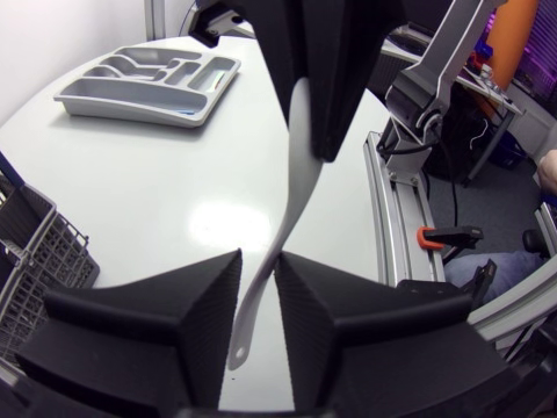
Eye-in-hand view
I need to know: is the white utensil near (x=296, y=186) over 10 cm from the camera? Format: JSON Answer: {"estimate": false}
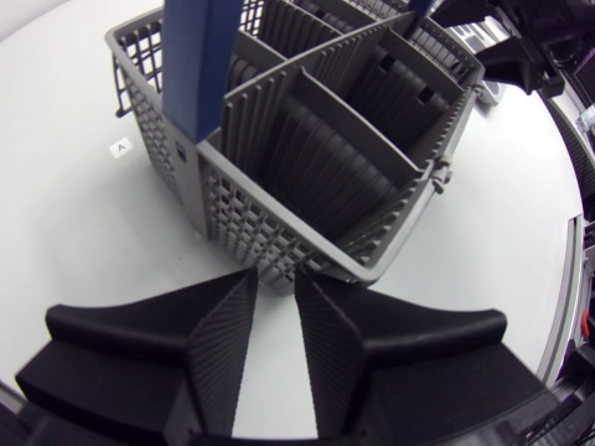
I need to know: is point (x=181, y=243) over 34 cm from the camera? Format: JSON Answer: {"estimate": false}
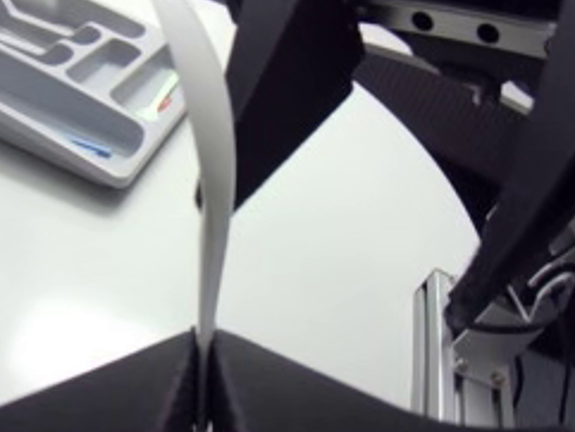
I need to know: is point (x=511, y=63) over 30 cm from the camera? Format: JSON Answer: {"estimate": false}
